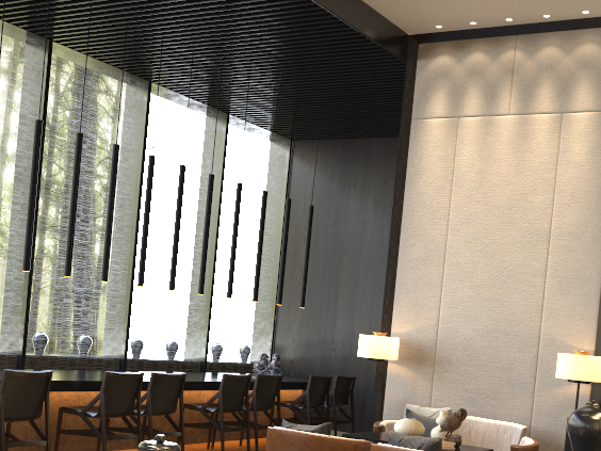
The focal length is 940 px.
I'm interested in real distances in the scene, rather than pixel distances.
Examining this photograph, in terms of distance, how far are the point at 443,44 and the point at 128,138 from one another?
3871 mm

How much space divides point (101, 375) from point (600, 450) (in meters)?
4.64

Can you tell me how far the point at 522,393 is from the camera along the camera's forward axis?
26.8 feet

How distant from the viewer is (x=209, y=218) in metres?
9.98

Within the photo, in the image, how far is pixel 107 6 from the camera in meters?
8.56

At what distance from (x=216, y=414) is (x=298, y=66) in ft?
11.9

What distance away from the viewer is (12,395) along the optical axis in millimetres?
6763

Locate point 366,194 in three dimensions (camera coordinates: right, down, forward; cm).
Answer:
(87, -40, 1274)

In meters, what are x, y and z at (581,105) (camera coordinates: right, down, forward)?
(2.40, -1.01, 8.30)

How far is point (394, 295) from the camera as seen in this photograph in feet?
29.4

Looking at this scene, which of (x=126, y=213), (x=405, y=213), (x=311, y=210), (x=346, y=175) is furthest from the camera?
(x=346, y=175)

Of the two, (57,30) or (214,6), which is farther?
(57,30)

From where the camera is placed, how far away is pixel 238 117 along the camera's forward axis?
12345 mm

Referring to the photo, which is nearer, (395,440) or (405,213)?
(395,440)

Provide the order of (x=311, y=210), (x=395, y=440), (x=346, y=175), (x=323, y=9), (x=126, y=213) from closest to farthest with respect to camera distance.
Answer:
(x=395, y=440), (x=323, y=9), (x=126, y=213), (x=311, y=210), (x=346, y=175)

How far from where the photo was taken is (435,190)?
29.2 ft

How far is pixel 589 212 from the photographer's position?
8.11 meters

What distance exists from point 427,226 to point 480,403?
67.6 inches

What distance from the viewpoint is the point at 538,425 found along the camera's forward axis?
8044mm

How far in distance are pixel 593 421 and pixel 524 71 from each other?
355 centimetres

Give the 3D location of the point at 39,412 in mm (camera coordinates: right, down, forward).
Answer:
(-1977, 1407, 7023)

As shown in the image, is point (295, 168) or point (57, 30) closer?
point (57, 30)

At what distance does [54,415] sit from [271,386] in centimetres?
236
